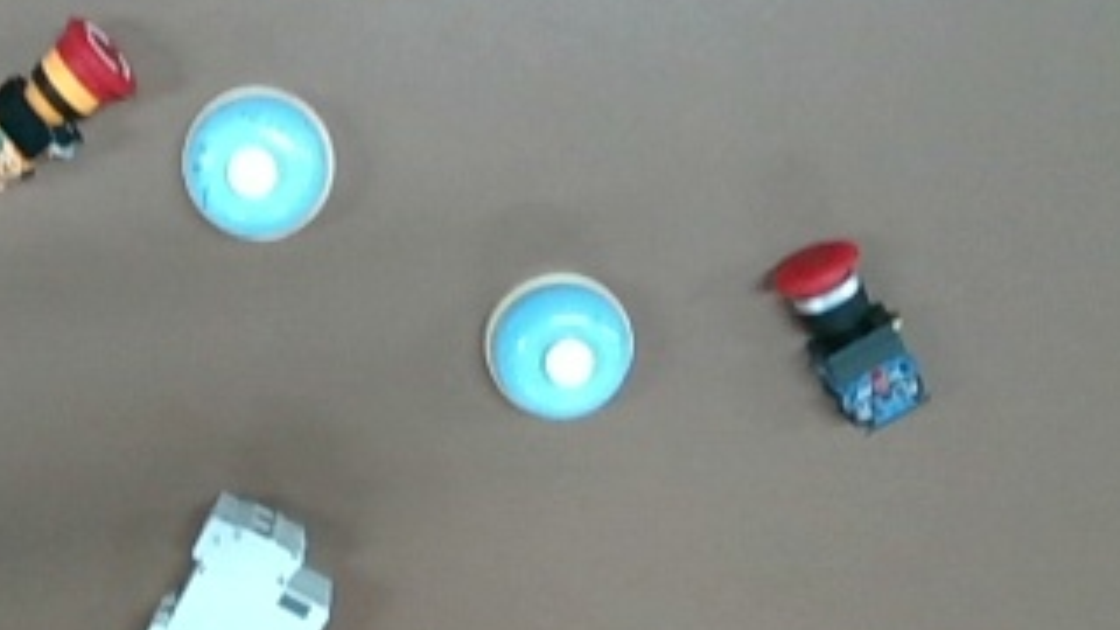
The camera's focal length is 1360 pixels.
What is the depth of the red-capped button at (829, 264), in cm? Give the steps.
Actual size ≈ 3.6 cm
Opposite edges: (779, 289), (858, 250)
Apparent size = √((858 - 779)² + (289 - 250)²) = 88 px
Distance from the camera = focal length · actual size / apparent size = 1360 · 3.6 / 88 = 55.6 cm
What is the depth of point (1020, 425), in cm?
61.0
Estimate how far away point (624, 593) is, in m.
0.63
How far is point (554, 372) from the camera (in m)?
0.57
